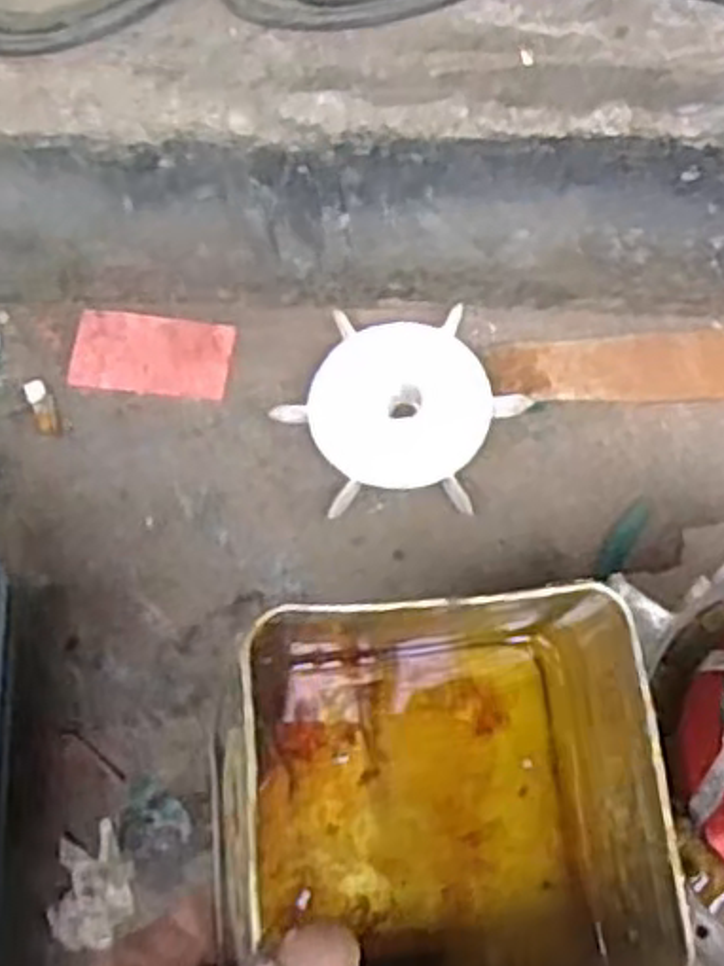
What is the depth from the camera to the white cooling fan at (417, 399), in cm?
61.2
